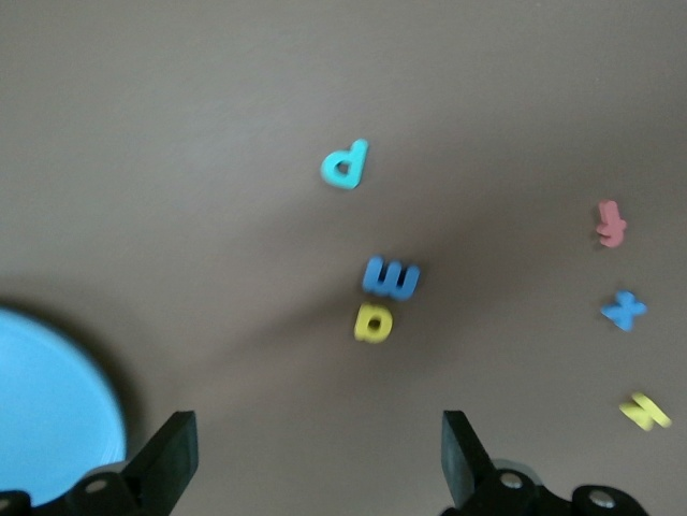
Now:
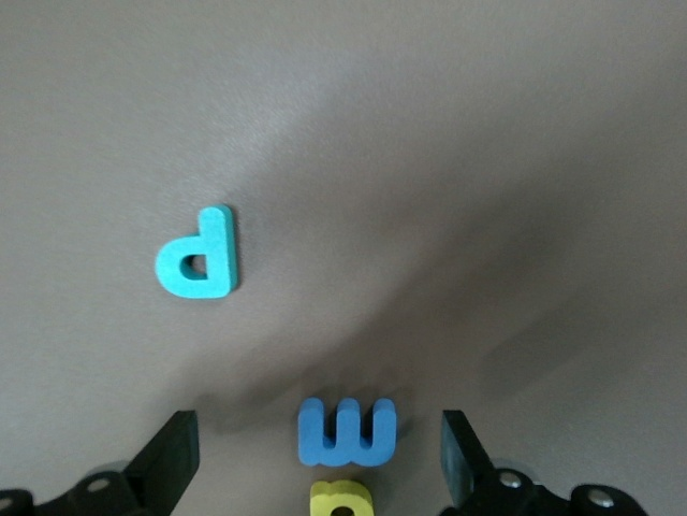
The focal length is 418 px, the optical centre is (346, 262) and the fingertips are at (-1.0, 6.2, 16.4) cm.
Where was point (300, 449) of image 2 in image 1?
[363, 282]
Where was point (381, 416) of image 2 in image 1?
[412, 273]
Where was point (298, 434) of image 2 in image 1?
[365, 273]
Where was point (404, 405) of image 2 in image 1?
[423, 272]
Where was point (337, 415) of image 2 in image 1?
[388, 267]
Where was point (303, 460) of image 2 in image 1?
[363, 288]
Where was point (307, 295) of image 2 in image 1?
[392, 199]
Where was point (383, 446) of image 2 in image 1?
[407, 291]
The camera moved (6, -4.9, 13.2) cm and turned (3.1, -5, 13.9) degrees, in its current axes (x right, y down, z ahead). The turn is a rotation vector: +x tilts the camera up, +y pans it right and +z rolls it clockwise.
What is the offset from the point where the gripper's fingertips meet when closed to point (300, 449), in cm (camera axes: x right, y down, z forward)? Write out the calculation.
Match in image 1: (363, 282)
Lens distortion: small
Without the rotation = (363, 282) rotated by (-3.1, 5, -13.9) degrees = (407, 296)
Disparity in y = 296 - 449 = -153 px
Pixels from centre = 296 - 262 = 34 px
Depth = (focal length × move down - pixels from centre × move ahead) / disparity = (418 × (-4.9) - 34 × 13.2) / (-153) = (-2048.2 - 448.8) / (-153) = -2497 / (-153) = 16.3 cm
Right of the camera = (x - centre x) × depth / focal length = (300 - 346) × 16.3 / 418 = -1.8 cm
Down from the camera = (y - centre y) × depth / focal length = (449 - 262) × 16.3 / 418 = 7.3 cm
From the fingertips = (right, down, depth) - fingertips = (-1.8, 7.3, 16.3) - (-1.0, 6.2, 16.4) = (-0.8, 1.1, -0.1) cm
Between the fingers? maybe
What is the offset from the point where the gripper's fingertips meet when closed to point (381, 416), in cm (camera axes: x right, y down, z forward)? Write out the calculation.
Match in image 1: (412, 273)
Lens distortion: small
Without the rotation = (412, 273) rotated by (-3.1, 5, -13.9) degrees = (453, 275)
Disparity in y = 275 - 416 = -141 px
Pixels from centre = 275 - 262 = 13 px
Depth = (focal length × move down - pixels from centre × move ahead) / disparity = (418 × (-4.9) - 13 × 13.2) / (-141) = (-2048.2 - 171.6) / (-141) = -2219.8 / (-141) = 15.7 cm
Right of the camera = (x - centre x) × depth / focal length = (381 - 346) × 15.7 / 418 = 1.3 cm
Down from the camera = (y - centre y) × depth / focal length = (416 - 262) × 15.7 / 418 = 5.8 cm
From the fingertips = (right, down, depth) - fingertips = (1.3, 5.8, 15.7) - (-1.0, 6.2, 16.4) = (2.3, -0.4, -0.7) cm
Between the fingers? maybe
